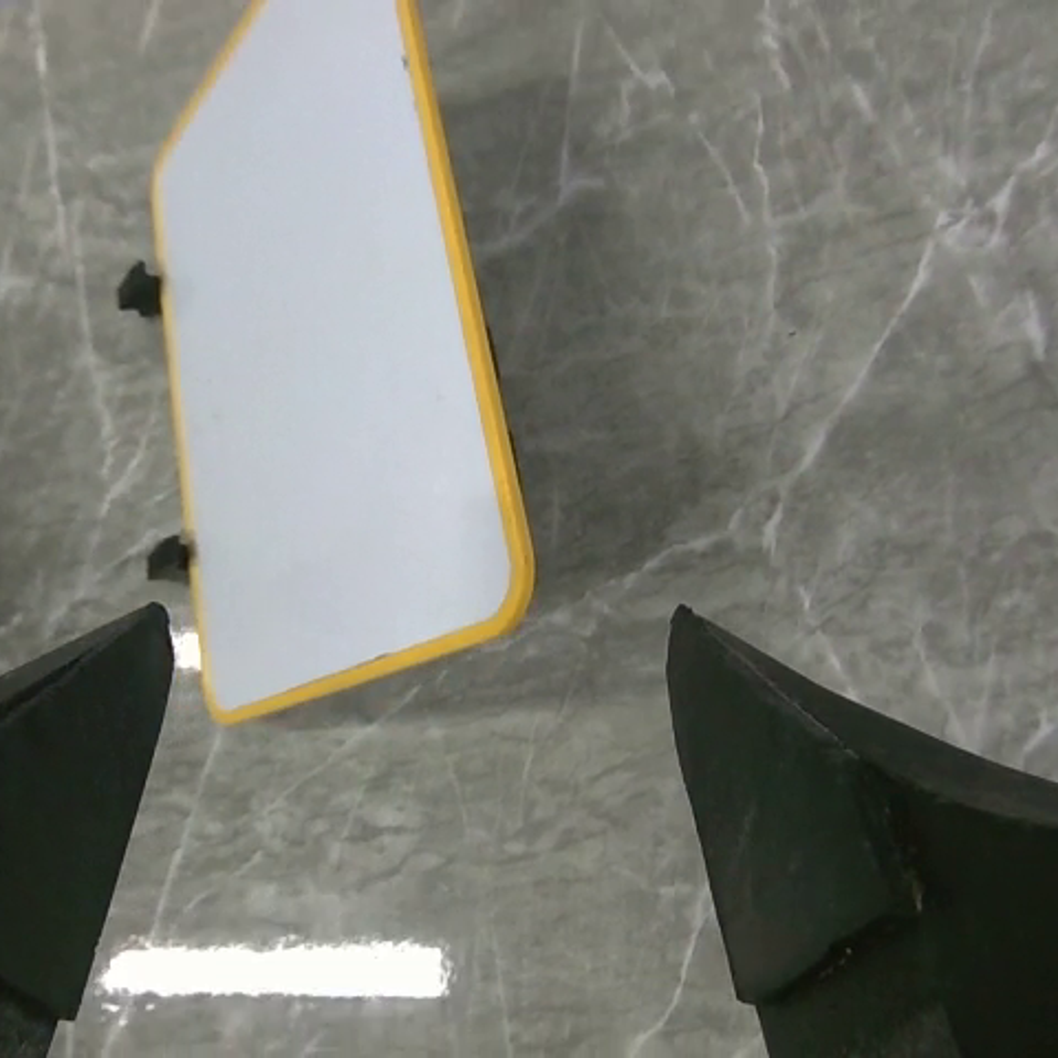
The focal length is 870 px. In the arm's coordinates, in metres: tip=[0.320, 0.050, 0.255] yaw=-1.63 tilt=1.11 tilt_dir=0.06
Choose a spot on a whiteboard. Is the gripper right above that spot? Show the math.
Whiteboard: pixel (355, 512)
Going straight down, the gripper lands at: (563, 684)
Error right in the picture ≈ -0.058 m
Error up in the picture ≈ 0.056 m
Picture right, in the arm's axes = (cos(yaw), sin(yaw)) = (cos(-1.63), sin(-1.63)) = (-0.059, -0.998)
Picture up, in the arm's axes = (-sin(yaw), cos(yaw)) = (0.998, -0.059)
Move = error right * picture right + error up * picture up = -0.058 * (-0.059, -0.998) + 0.056 * (0.998, -0.059) = (0.059, 0.055) m
Goal = tip + move = (0.320, 0.050) + (0.059, 0.055) = (0.379, 0.105) m
Distance to move = sqrt(0.059^2 + 0.055^2) = 0.081 m
Lined up (within 0.02 m)? 0.081 >= 0.02, so no
